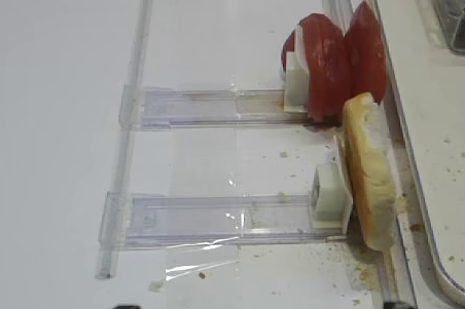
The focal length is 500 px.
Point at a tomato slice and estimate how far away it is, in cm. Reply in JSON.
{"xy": [364, 45], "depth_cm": 34.0}
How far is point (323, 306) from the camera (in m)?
0.295
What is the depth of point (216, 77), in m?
0.402
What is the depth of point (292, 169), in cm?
35.1
